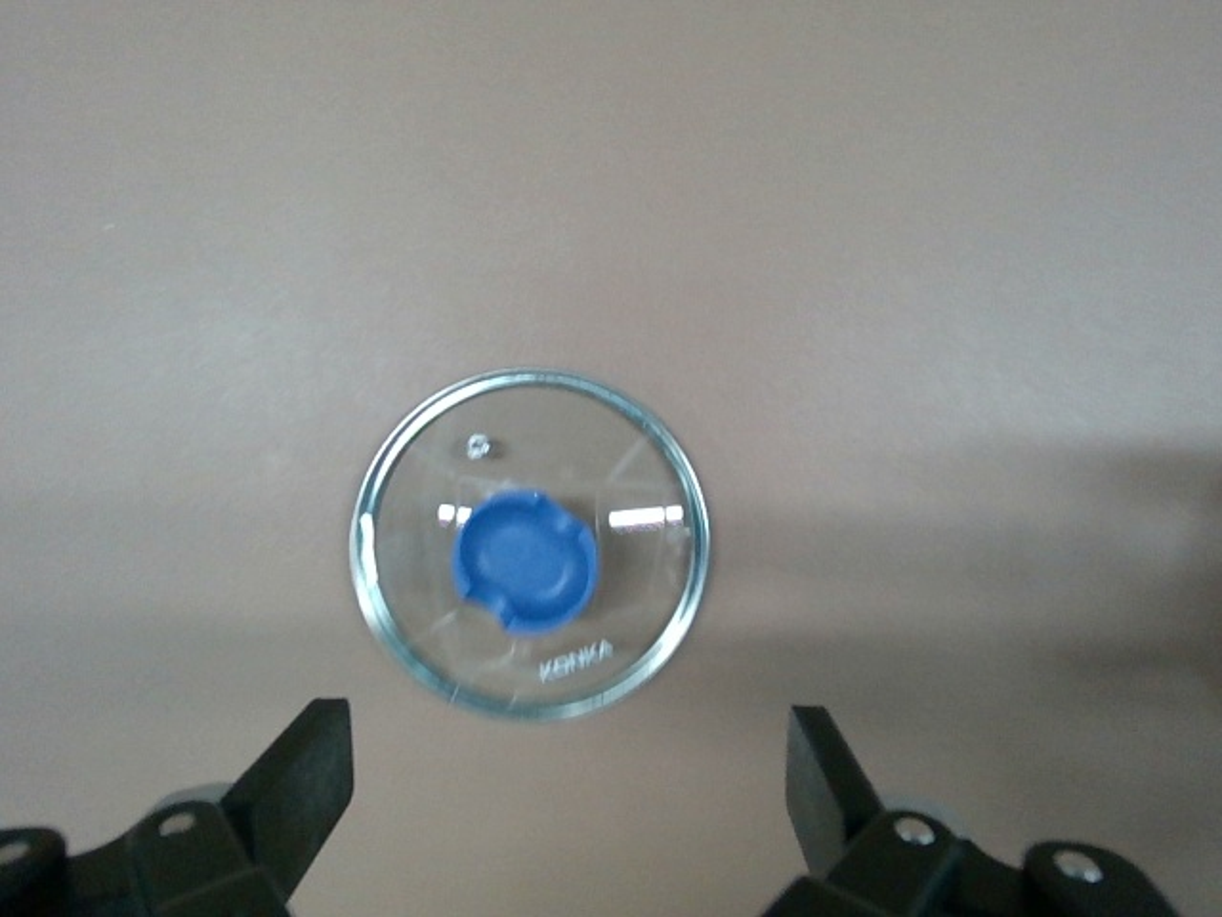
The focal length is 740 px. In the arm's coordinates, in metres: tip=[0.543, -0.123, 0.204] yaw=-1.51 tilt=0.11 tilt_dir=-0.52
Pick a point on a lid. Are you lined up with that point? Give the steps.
Lid: at (531, 516)
Spot straight below the gripper: (572, 615)
Offset right in the image ≈ -0.015 m
Offset up in the image ≈ 0.043 m
Image right, in the arm's axes = (cos(yaw), sin(yaw)) = (cos(-1.51), sin(-1.51)) = (0.061, -0.998)
Image up, in the arm's axes = (-sin(yaw), cos(yaw)) = (0.998, 0.061)
Move = offset right * image right + offset up * image up = -0.015 * (0.061, -0.998) + 0.043 * (0.998, 0.061) = (0.042, 0.018) m
Target = tip + move = (0.543, -0.123) + (0.042, 0.018) = (0.585, -0.105) m
Distance to move = sqrt(0.042^2 + 0.018^2) = 0.046 m
Lined up (within 0.02 m)? 0.046 >= 0.02, so no
